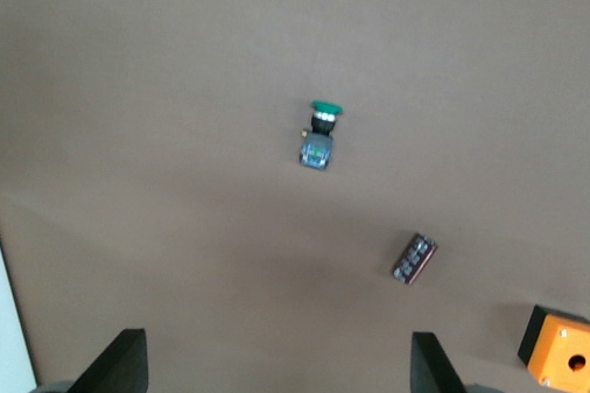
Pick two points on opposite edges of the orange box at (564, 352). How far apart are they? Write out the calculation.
True span ≈ 9.5 cm
Endpoints: (552, 387), (578, 316)
Apparent span = √((578 - 552)² + (387 - 316)²) = 76 px
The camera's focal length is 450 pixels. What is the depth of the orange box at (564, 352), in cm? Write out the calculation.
Distance from the camera = focal length · true span / apparent span = 450 · 9.5 / 76 = 56.2 cm
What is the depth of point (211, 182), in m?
0.58
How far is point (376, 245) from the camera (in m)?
0.58
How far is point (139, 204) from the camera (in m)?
0.59
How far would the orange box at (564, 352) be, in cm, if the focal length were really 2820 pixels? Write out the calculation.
Distance from the camera = focal length · true span / apparent span = 2820 · 9.5 / 76 = 352.5 cm
